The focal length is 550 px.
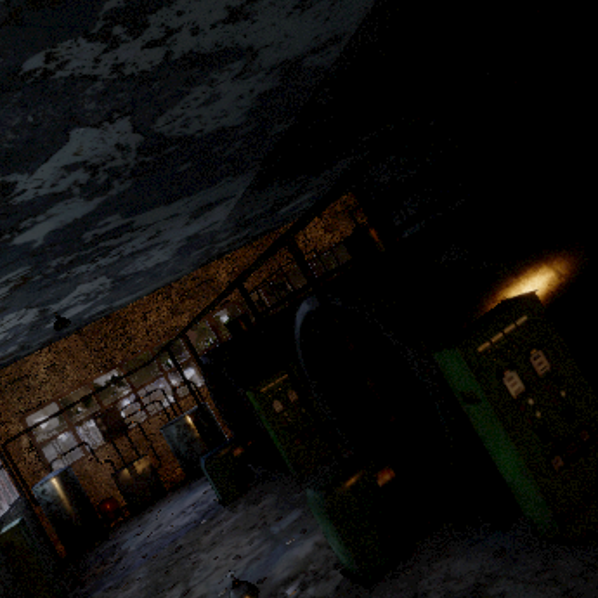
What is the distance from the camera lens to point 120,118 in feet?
23.2

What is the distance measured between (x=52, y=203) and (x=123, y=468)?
44.2ft

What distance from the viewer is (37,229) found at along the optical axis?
8.93 meters

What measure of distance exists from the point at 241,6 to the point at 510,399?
527 centimetres

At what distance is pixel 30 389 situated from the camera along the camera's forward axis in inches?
765

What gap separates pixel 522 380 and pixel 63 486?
16.5 m

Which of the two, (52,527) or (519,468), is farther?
(52,527)

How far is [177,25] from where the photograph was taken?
5.89 m

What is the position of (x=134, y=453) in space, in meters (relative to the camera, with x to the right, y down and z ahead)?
(-6.26, 5.81, 20.29)

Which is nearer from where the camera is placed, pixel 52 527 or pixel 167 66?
pixel 167 66

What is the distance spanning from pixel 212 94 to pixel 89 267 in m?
6.67

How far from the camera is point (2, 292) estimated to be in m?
11.0

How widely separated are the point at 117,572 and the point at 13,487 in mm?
6265

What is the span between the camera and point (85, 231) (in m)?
10.4

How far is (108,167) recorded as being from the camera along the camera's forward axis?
824cm

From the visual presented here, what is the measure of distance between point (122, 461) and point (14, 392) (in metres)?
4.63

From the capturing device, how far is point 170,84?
698 cm

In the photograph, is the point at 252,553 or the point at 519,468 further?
the point at 252,553

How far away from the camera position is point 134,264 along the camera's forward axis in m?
15.3

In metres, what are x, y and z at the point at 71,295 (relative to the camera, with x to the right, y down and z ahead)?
(-6.23, -0.09, 14.63)

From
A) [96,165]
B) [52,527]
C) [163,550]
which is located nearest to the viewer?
[96,165]

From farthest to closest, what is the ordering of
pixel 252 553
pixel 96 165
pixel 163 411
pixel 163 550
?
pixel 163 411 > pixel 163 550 > pixel 252 553 > pixel 96 165

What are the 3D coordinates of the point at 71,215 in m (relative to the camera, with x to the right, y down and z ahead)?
(-3.92, -1.42, 9.24)
